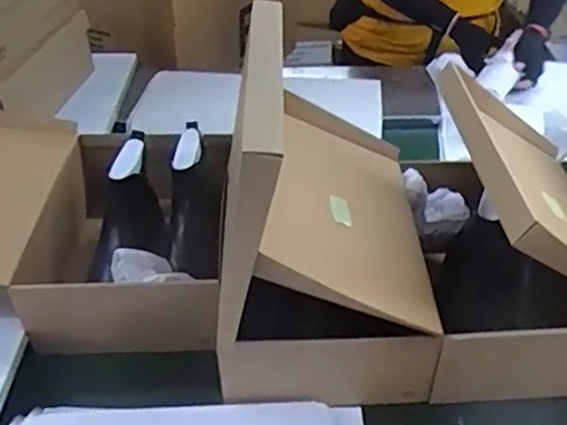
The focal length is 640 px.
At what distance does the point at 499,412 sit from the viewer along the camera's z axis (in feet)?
2.527

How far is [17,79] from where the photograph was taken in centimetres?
108.3

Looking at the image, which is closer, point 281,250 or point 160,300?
point 281,250

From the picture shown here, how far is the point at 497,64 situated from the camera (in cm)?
127.5

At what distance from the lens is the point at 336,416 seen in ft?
2.472

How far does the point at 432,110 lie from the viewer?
126.4 cm

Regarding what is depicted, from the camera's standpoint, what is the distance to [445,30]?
4.546 feet

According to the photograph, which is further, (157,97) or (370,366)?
(157,97)

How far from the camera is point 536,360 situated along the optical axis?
730mm

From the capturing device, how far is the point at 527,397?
0.780 metres

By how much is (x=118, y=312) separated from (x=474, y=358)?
1.423 ft

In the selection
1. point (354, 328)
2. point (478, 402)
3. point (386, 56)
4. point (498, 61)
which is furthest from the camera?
point (386, 56)

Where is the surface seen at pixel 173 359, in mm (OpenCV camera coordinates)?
(-144, 194, 846)

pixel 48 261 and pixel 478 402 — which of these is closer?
pixel 478 402

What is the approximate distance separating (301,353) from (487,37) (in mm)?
1085

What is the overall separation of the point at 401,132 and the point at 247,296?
27.85 inches

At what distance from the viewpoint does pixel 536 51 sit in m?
1.320

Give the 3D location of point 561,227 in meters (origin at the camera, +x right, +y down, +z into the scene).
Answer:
(0.332, 0.017, 0.740)

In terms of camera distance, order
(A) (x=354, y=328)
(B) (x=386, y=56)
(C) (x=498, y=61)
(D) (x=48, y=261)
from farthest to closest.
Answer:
(B) (x=386, y=56) > (C) (x=498, y=61) > (D) (x=48, y=261) > (A) (x=354, y=328)

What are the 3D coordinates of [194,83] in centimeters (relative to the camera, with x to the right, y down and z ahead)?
(-18.2, -26.7, 133.0)

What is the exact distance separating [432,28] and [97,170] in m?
0.820

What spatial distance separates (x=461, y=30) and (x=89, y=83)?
0.803 m

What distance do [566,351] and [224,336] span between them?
394 millimetres
